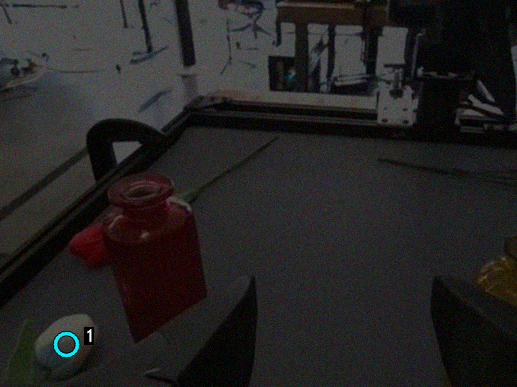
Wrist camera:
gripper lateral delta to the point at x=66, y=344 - left: 16 cm
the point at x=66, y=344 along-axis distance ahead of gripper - 14 cm
